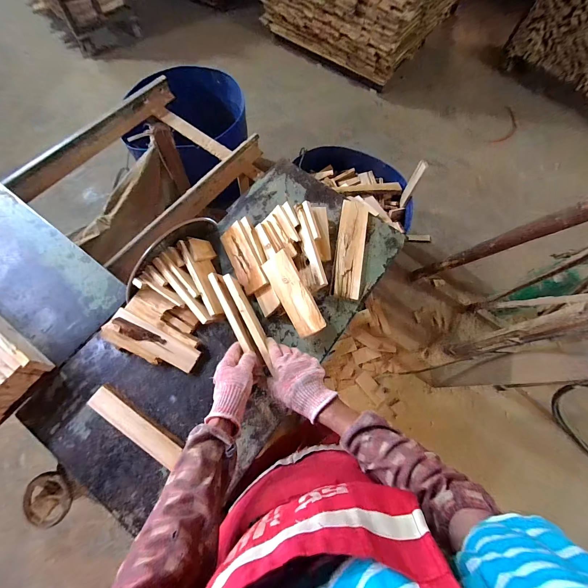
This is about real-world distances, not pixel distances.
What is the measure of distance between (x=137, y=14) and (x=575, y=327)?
2.936 meters

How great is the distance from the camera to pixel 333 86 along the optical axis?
203.6 cm

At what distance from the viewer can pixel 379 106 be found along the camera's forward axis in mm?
1963

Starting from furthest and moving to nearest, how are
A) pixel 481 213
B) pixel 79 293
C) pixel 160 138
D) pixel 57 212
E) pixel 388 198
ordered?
pixel 481 213 > pixel 57 212 > pixel 388 198 > pixel 160 138 > pixel 79 293

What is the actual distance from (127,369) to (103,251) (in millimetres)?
765

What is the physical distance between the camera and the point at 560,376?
85.7 centimetres

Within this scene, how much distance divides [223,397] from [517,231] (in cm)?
99.7

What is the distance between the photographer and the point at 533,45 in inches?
72.74

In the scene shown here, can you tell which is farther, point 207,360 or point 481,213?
point 481,213

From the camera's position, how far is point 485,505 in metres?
0.325

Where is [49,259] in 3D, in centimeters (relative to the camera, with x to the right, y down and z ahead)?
(-56.3, -8.0, 64.6)

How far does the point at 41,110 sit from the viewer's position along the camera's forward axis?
1.739m

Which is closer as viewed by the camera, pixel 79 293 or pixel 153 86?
pixel 79 293

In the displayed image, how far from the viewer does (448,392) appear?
127.4 centimetres

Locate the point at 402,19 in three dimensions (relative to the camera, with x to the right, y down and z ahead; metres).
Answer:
(0.597, -1.518, 1.550)

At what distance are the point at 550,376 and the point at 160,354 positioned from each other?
1.136 meters

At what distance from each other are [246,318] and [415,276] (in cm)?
115.4

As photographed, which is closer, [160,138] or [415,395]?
[160,138]

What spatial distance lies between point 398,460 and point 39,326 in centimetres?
73.6

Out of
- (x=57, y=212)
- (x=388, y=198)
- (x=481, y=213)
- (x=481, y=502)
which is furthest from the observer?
(x=481, y=213)

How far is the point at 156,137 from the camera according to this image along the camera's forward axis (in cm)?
108.0

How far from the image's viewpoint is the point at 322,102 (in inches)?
80.56

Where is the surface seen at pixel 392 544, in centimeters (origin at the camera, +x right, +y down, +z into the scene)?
(7.9, 20.0, 22.4)
